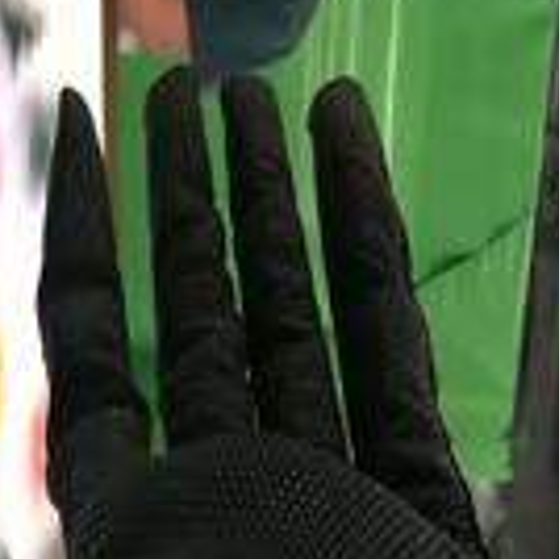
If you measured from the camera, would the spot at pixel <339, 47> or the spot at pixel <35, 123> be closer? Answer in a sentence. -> In the depth comparison of the spot at pixel <339, 47> and the spot at pixel <35, 123>, the closer one is the spot at pixel <35, 123>.
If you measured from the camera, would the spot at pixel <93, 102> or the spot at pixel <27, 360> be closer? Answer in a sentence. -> In the depth comparison of the spot at pixel <93, 102> and the spot at pixel <27, 360>, the closer one is the spot at pixel <27, 360>.
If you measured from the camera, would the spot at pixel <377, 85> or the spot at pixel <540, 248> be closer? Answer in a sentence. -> In the depth comparison of the spot at pixel <377, 85> and the spot at pixel <540, 248>, the closer one is the spot at pixel <377, 85>.
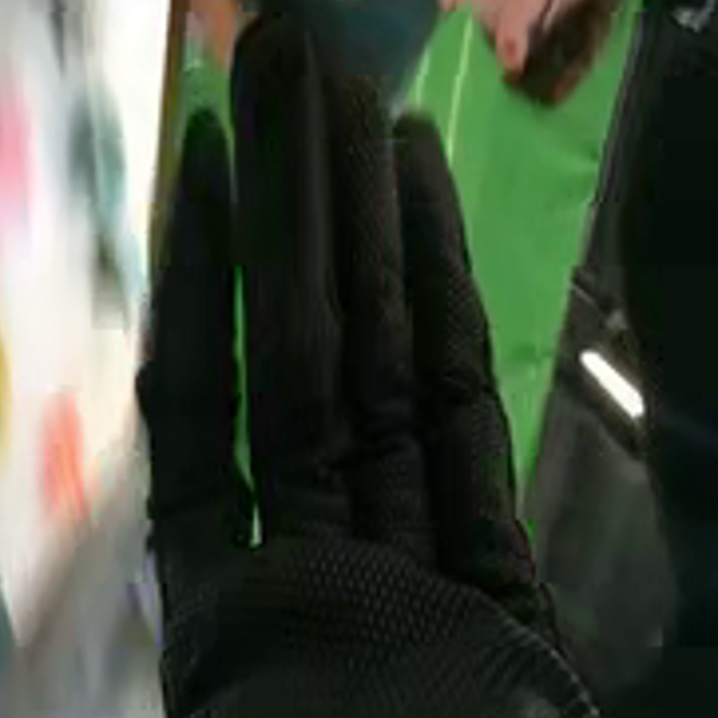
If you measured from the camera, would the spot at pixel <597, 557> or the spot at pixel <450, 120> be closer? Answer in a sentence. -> In the depth comparison of the spot at pixel <597, 557> and the spot at pixel <450, 120>, the closer one is the spot at pixel <450, 120>.
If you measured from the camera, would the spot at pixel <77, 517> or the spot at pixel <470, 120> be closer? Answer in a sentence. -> In the depth comparison of the spot at pixel <77, 517> and the spot at pixel <470, 120>, the closer one is the spot at pixel <77, 517>.
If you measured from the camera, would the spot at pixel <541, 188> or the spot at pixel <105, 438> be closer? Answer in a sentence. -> In the depth comparison of the spot at pixel <541, 188> and the spot at pixel <105, 438>, the closer one is the spot at pixel <105, 438>.
